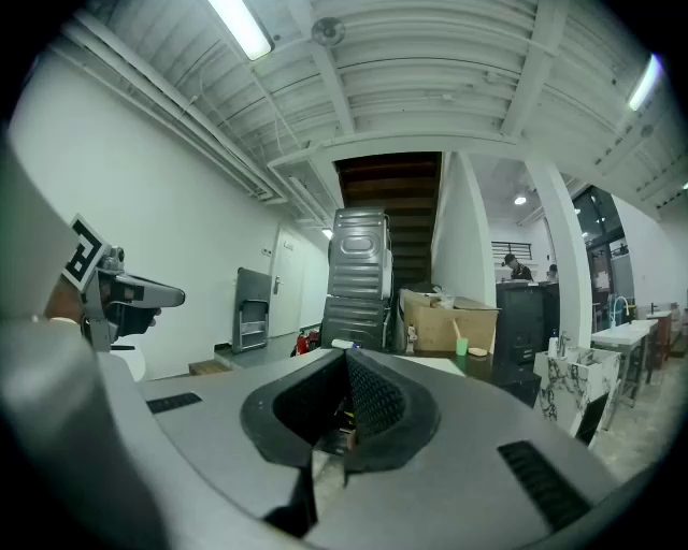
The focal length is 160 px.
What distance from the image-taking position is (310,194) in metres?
2.26

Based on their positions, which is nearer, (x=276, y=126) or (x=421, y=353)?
(x=421, y=353)

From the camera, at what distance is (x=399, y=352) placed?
2.789 ft

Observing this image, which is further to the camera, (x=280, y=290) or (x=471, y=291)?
(x=280, y=290)

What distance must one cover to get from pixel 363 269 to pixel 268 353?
1.72 metres

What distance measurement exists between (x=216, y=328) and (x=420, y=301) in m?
2.34

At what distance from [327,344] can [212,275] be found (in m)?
1.61

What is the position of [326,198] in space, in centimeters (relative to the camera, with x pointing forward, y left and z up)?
(272.5, 33.5, 128.7)

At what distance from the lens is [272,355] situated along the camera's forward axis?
6.254 ft

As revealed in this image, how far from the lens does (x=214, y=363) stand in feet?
4.78

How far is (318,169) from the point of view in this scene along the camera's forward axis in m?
1.81

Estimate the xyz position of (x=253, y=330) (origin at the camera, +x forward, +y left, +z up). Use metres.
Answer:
(1.981, 1.259, -0.815)

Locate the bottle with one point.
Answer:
(341, 344)

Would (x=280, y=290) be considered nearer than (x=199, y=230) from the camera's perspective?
No

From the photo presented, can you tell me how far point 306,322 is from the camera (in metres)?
3.67

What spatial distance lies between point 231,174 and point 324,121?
53.01 inches

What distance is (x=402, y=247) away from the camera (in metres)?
2.56

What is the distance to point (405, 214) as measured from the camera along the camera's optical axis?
2.15m
